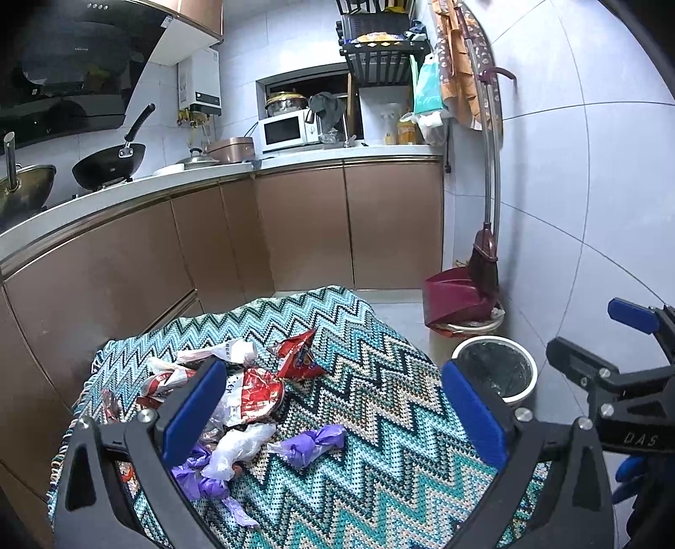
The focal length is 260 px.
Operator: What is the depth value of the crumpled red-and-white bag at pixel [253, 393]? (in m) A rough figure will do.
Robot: ~0.29 m
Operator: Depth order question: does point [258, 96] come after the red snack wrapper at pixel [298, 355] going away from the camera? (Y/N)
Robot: Y
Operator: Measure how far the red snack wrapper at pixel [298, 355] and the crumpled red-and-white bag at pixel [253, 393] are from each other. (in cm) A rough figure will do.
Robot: ~8 cm
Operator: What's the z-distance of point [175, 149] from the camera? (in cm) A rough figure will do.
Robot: ~122 cm
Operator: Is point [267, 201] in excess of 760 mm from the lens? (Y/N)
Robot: Y
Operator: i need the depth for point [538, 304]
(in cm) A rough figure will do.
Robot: ~57 cm
